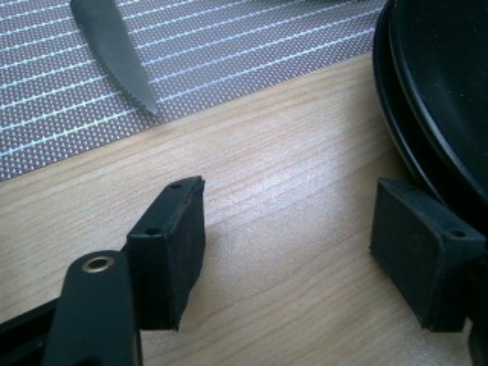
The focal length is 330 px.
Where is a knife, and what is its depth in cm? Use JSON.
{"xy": [96, 19], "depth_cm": 15.9}
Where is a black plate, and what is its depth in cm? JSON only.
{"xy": [487, 54], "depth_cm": 12.7}
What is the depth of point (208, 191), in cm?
11.7
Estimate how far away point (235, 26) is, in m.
0.165
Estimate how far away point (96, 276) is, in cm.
6.0
